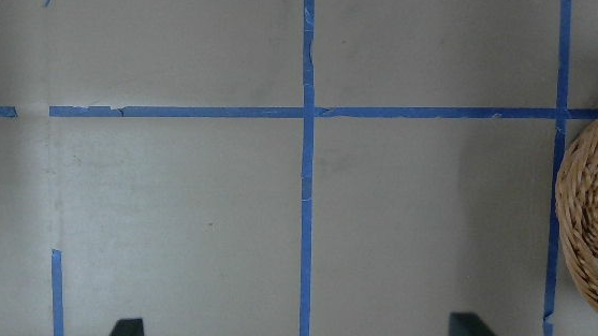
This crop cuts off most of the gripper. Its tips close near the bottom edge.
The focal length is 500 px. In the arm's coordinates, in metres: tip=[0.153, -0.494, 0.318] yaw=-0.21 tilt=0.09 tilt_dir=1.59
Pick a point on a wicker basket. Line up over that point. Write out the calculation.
Wicker basket: pixel (578, 176)
Spot straight below the gripper: (279, 202)
Gap right in the picture ≈ 0.241 m
Gap up in the picture ≈ 0.026 m
Picture right, in the arm's axes = (cos(yaw), sin(yaw)) = (cos(-0.21), sin(-0.21)) = (0.978, -0.208)
Picture up, in the arm's axes = (-sin(yaw), cos(yaw)) = (0.208, 0.978)
Move = gap right × picture right + gap up × picture up = 0.241 × (0.978, -0.208) + 0.026 × (0.208, 0.978) = (0.241, -0.025) m
New position = tip + move = (0.153, -0.494) + (0.241, -0.025) = (0.394, -0.519) m
Distance to move = √(0.241² + (-0.025)²) = 0.242 m
Lined up before moving (within 0.02 m)? 0.242 ≥ 0.02, so no
